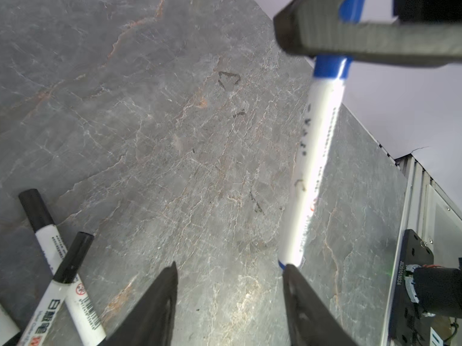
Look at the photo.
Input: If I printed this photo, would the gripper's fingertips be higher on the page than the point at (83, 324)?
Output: Yes
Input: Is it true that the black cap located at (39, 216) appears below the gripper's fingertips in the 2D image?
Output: No
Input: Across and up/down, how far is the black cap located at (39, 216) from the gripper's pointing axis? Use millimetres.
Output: Left: 155 millimetres / down: 26 millimetres
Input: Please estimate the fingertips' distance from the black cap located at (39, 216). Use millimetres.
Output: About 173 millimetres
